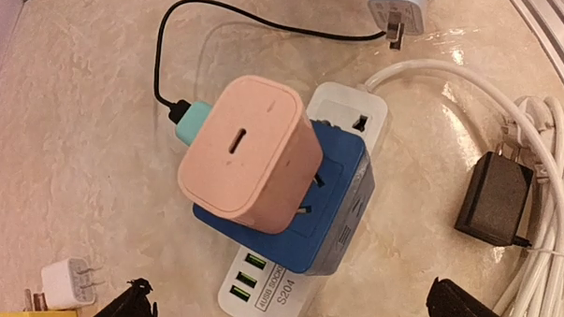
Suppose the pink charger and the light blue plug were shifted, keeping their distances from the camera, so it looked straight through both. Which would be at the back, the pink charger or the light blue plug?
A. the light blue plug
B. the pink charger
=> A.
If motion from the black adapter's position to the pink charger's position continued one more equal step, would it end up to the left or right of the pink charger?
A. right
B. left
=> B.
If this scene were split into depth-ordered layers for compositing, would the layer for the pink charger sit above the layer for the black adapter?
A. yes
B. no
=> A.
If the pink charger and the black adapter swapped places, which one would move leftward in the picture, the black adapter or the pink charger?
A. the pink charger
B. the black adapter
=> B.
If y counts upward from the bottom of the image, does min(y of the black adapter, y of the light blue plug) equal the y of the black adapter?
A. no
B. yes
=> B.
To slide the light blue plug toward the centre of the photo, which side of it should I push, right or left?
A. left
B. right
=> A.
